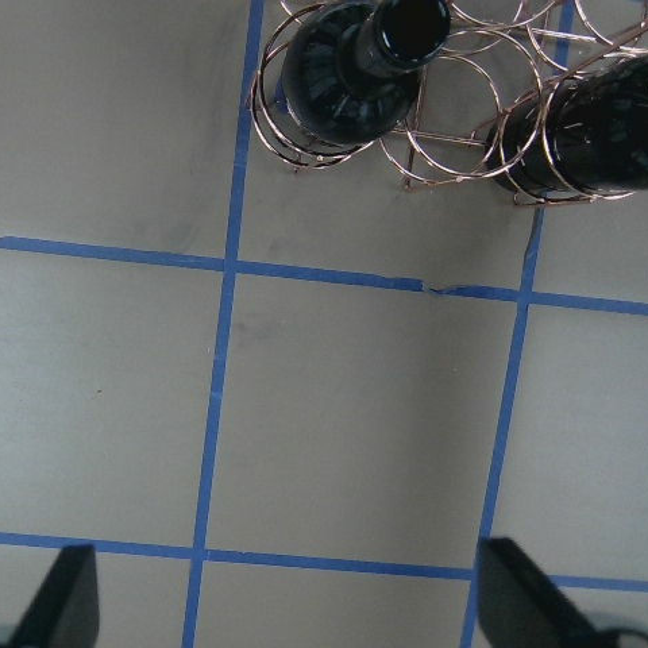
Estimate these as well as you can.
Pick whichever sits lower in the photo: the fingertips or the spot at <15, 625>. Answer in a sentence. In the photo, the spot at <15, 625> appears lower than the fingertips.
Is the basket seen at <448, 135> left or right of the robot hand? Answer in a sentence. The basket seen at <448, 135> lies to the gripper's right.
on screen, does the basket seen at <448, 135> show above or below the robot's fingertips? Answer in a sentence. In the 2D image, the basket seen at <448, 135> is above the robot's fingertips.
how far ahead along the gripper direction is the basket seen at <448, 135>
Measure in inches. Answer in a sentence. Projected onto the approach axis, the distance from the fingertips to the basket seen at <448, 135> comes to 13.1 in.
